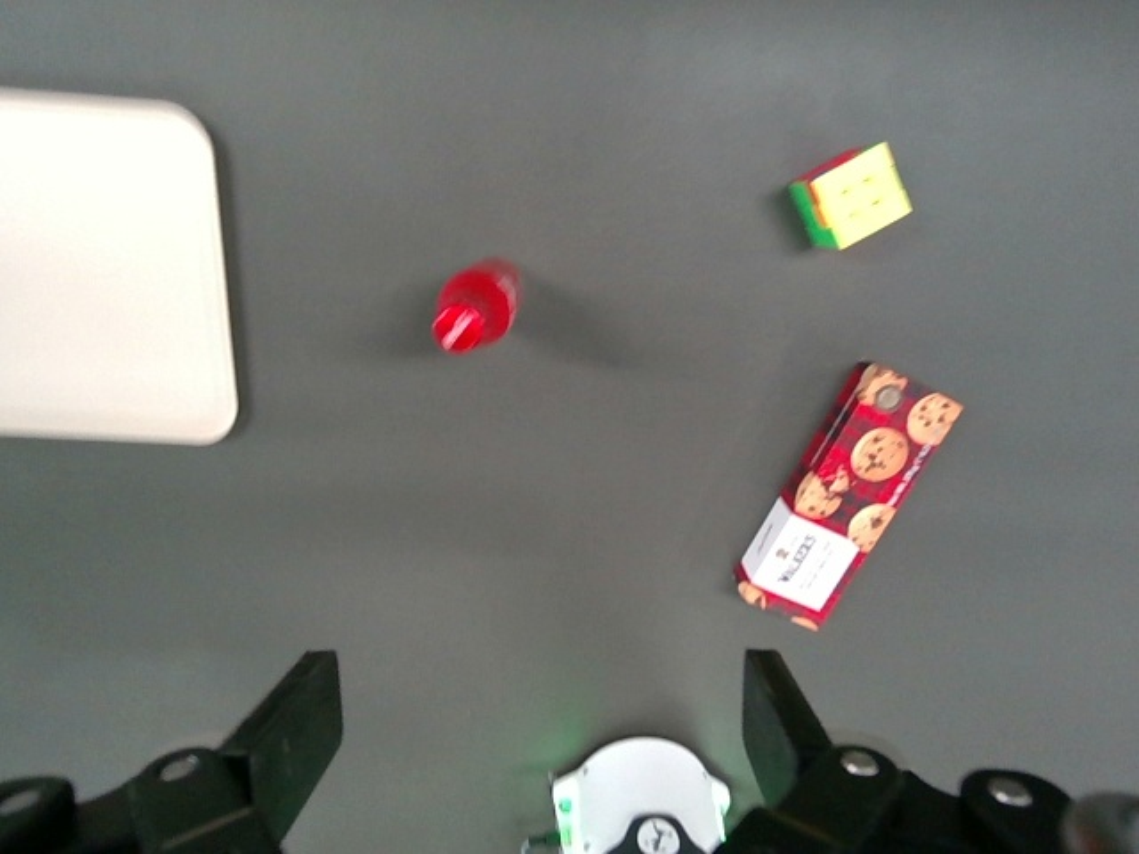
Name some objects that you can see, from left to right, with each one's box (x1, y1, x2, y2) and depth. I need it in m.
white rectangular tray: [0, 89, 237, 445]; 0.559 m
red bottle: [432, 258, 520, 352]; 0.417 m
red cookie box: [735, 363, 963, 630]; 0.576 m
yellow puzzle cube: [790, 142, 913, 249]; 0.502 m

